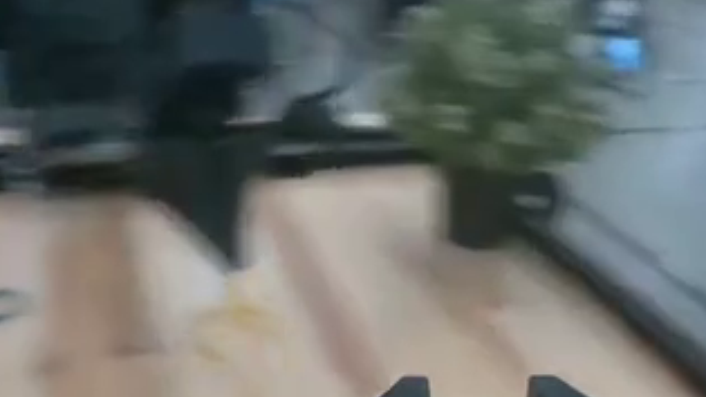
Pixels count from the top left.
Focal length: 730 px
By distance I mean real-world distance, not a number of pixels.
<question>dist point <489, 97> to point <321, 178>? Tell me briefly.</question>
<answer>The distance from point <489, 97> to point <321, 178> is 0.28 metres.</answer>
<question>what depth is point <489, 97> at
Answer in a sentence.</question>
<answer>From the look of it, point <489, 97> is 0.53 metres from the camera.</answer>
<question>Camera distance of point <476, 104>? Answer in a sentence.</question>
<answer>Relative to the camera, point <476, 104> sits at a depth of 0.54 metres.</answer>
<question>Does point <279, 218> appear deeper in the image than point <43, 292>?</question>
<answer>Yep</answer>
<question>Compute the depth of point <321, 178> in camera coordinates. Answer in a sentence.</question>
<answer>Seen from the camera, point <321, 178> lies at a depth of 0.77 metres.</answer>
